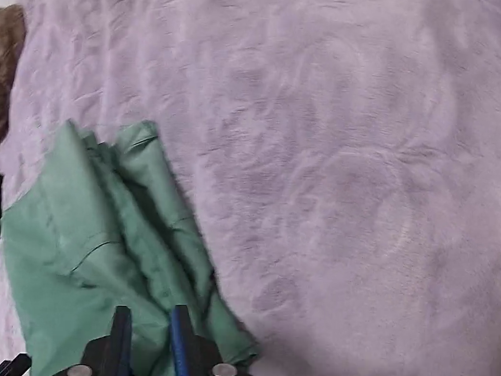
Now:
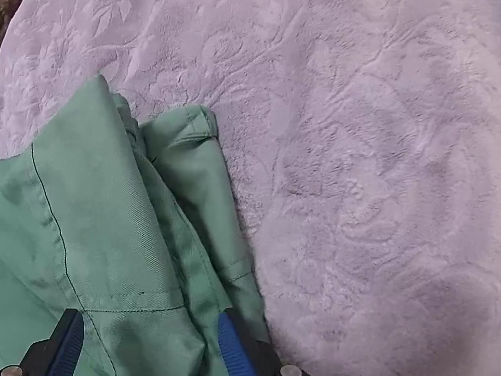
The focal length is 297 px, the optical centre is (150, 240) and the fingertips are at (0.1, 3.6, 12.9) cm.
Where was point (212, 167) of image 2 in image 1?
[151, 159]
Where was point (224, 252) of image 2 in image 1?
[164, 210]
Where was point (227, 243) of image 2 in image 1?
[165, 204]
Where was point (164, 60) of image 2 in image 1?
[121, 95]
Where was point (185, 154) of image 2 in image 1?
[137, 155]
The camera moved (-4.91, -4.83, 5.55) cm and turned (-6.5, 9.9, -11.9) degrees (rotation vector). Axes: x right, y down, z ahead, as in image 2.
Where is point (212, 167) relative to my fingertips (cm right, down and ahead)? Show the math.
In image 1: (151, 159)
Lens distortion: small
Without the rotation = (151, 159) rotated by (6.5, -9.9, 11.9) degrees = (120, 117)
Shift in x = 120 - 212 = -92 px
Pixels from centre = 120 - 150 = -30 px
Depth = (focal length × move right - pixels from centre × move ahead) / shift = (297 × (-4.91) - (-30) × 5.55) / (-92) = (-1458.27 - (-166.5)) / (-92) = -1291.77 / (-92) = 14.0 cm
Right of the camera ≈ 3.1 cm
Down from the camera ≈ -3.6 cm
From the fingertips = (right, down, depth) - fingertips = (3.1, -3.6, 14.0) - (0.1, 3.6, 12.9) = (3.0, -7.2, 1.1) cm
Would the fingertips close on that exact spot? no
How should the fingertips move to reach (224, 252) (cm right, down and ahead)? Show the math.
In image 1: (164, 210)
Lens distortion: small
Without the rotation = (164, 210) rotated by (6.5, -9.9, 11.9) degrees = (122, 174)
Shift in x = 122 - 224 = -102 px
Pixels from centre = 122 - 150 = -28 px
Depth = (focal length × move right - pixels from centre × move ahead) / shift = (297 × (-4.91) - (-28) × 5.55) / (-102) = (-1458.27 - (-155.4)) / (-102) = -1302.87 / (-102) = 12.8 cm
Right of the camera = (x - centre x) × depth / focal length = (224 - 150) × 12.8 / 297 = 3.2 cm
Down from the camera = (y - centre y) × depth / focal length = (252 - 240) × 12.8 / 297 = 0.5 cm
From the fingertips = (right, down, depth) - fingertips = (3.2, 0.5, 12.8) - (0.1, 3.6, 12.9) = (3.1, -3.1, -0.1) cm
Would the fingertips close on that exact spot? no
